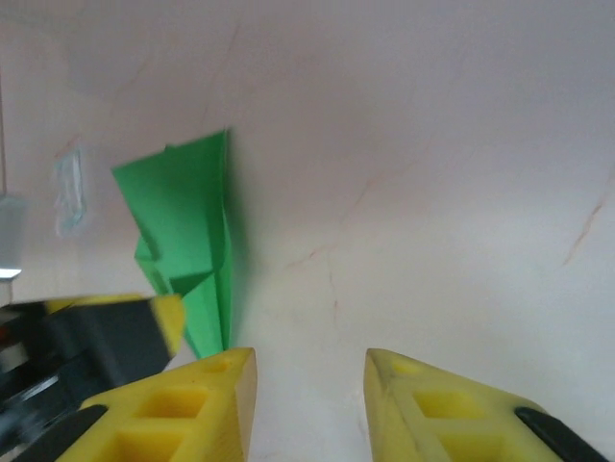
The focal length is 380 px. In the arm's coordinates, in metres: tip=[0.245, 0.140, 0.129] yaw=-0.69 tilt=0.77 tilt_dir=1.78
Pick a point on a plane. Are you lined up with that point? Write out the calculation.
Plane: pixel (187, 221)
Spot straight below the gripper: (455, 295)
Offset right in the picture ≈ -0.180 m
Offset up in the picture ≈ 0.036 m
Picture right, in the arm's axes = (cos(yaw), sin(yaw)) = (cos(-0.69), sin(-0.69)) = (0.771, -0.637)
Picture up, in the arm's axes = (-sin(yaw), cos(yaw)) = (0.637, 0.771)
Move = offset right × picture right + offset up × picture up = -0.180 × (0.771, -0.637) + 0.036 × (0.637, 0.771) = (-0.116, 0.142) m
Target = tip + move = (0.245, 0.140) + (-0.116, 0.142) = (0.129, 0.282) m
Distance to move = √((-0.116)² + 0.142²) = 0.183 m
Lined up (within 0.02 m)? 0.183 ≥ 0.02, so no
